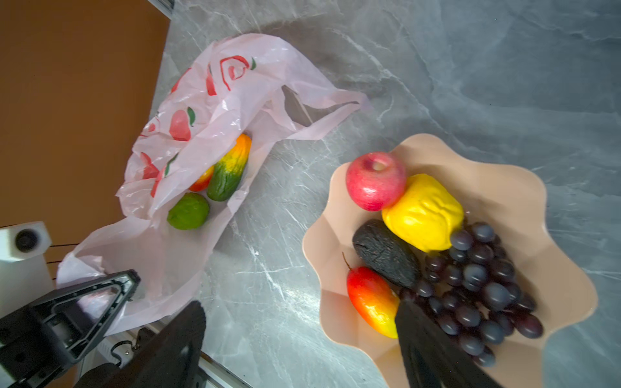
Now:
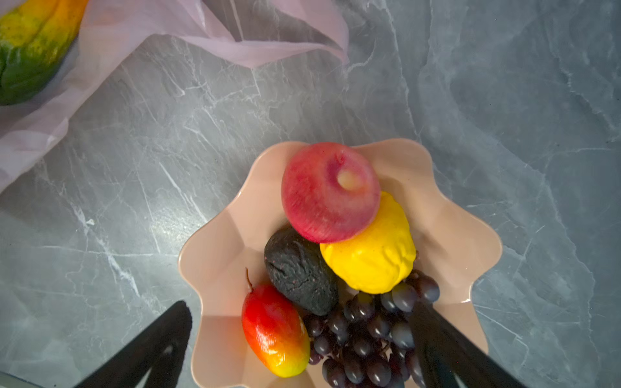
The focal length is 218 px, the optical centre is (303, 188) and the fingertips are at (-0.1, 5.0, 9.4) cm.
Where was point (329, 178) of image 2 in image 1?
[366, 168]
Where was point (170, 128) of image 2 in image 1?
[288, 188]
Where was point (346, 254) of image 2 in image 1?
[398, 215]
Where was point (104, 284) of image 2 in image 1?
[265, 293]
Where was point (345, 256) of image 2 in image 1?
[398, 217]
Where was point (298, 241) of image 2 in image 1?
[371, 225]
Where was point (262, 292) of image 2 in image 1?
[357, 269]
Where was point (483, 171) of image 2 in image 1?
[531, 136]
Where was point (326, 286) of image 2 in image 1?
[402, 255]
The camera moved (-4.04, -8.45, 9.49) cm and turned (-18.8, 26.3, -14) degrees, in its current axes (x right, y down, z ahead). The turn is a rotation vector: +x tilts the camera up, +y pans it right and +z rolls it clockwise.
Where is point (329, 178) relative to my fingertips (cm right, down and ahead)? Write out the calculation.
Same point in image 1: (366, 168)
Lens distortion: small
Corrected for the turn = (366, 168) rotated by (18.8, -26.3, 14) degrees = (277, 97)
Parallax in y = 97 - 178 = -81 px
Pixels from centre = 97 - 188 = -91 px
Depth = (focal length · move down - pixels from centre · move ahead) / parallax = (218 · (-8.45) - (-91) · 9.49) / (-81) = (-1842.1 - (-863.59)) / (-81) = -978.51 / (-81) = 12.1 cm
Right of the camera = (x - centre x) · depth / focal length = (329 - 303) · 12.1 / 218 = 1.4 cm
Down from the camera = (y - centre y) · depth / focal length = (178 - 188) · 12.1 / 218 = -0.6 cm
From the fingertips = (right, down, depth) - fingertips = (1.4, -0.6, 12.1) - (-0.1, 5.0, 9.4) = (1.5, -5.6, 2.7) cm
Would the fingertips close on that exact spot? no
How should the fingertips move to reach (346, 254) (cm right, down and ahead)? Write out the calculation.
Same point in image 1: (398, 215)
Lens distortion: small
Corrected for the turn = (398, 215) rotated by (18.8, -26.3, 14) degrees = (293, 152)
Parallax in y = 152 - 254 = -102 px
Pixels from centre = 152 - 188 = -36 px
Depth = (focal length · move down - pixels from centre · move ahead) / parallax = (218 · (-8.45) - (-36) · 9.49) / (-102) = (-1842.1 - (-341.64)) / (-102) = -1500.46 / (-102) = 14.7 cm
Right of the camera ≈ 3.0 cm
Down from the camera ≈ 4.2 cm
From the fingertips = (right, down, depth) - fingertips = (3.0, 4.2, 14.7) - (-0.1, 5.0, 9.4) = (3.1, -0.8, 5.3) cm
Would the fingertips close on that exact spot? no
